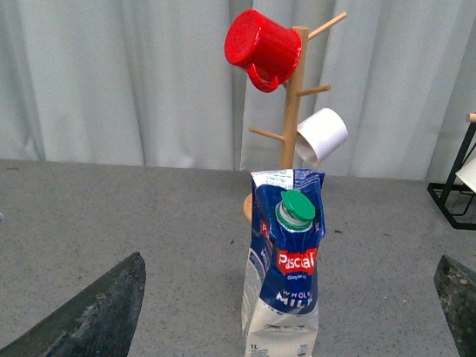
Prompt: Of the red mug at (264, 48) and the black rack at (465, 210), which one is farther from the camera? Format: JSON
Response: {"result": "black rack"}

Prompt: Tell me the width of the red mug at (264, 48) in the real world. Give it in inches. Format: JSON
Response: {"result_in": 3.6}

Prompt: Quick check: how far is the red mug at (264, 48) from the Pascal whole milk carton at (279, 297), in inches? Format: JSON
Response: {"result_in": 11.0}

